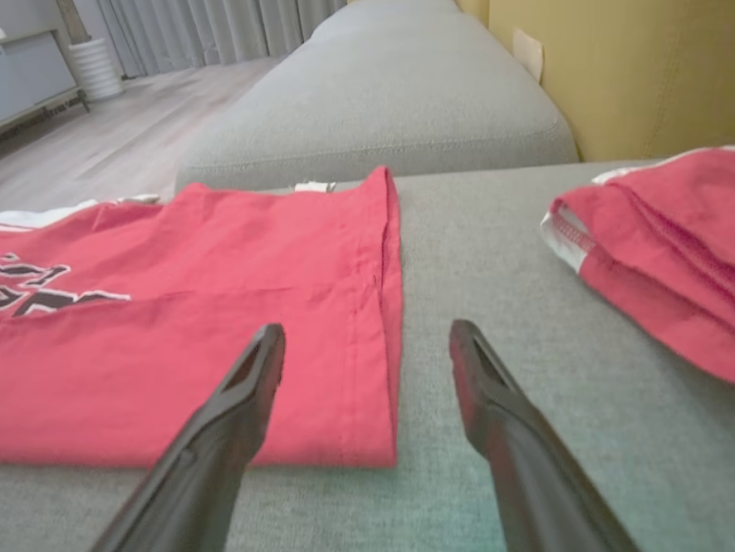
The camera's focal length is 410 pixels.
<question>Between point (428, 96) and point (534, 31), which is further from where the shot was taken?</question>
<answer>point (534, 31)</answer>
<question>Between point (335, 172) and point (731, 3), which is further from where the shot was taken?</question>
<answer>point (335, 172)</answer>
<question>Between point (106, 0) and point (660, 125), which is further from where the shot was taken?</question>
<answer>point (106, 0)</answer>
